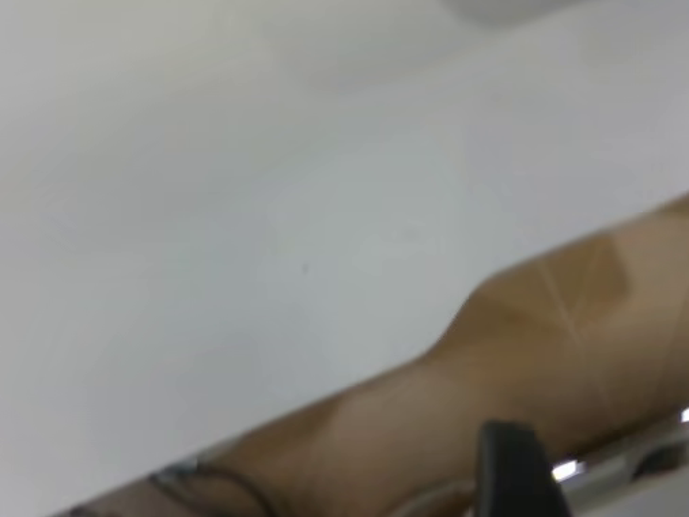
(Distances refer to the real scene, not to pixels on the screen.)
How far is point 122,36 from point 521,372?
956 millimetres

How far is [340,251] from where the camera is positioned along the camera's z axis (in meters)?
0.454

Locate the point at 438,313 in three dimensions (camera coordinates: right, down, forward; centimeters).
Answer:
(5.1, 3.0, 45.0)

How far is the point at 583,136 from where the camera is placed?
0.469 m

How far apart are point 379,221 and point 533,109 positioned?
0.108m

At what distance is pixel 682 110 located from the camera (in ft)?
1.554

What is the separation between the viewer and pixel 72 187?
457 mm

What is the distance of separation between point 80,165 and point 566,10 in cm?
28.5

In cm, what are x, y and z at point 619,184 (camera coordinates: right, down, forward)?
(15.2, -4.1, 46.5)

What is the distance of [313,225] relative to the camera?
45.6 cm

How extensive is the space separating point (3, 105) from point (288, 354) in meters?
0.208

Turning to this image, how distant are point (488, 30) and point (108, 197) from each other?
232 millimetres

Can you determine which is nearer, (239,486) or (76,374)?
(76,374)

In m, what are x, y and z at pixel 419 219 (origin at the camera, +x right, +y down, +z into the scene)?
(0.041, -0.021, 0.459)

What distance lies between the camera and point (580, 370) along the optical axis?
4.227 feet

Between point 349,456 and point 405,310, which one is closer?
point 405,310

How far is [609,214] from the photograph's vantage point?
0.462m

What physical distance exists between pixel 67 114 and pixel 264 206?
11.9cm

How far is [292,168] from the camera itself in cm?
46.2

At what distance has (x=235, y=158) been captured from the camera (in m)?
0.462

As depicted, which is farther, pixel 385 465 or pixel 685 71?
pixel 385 465
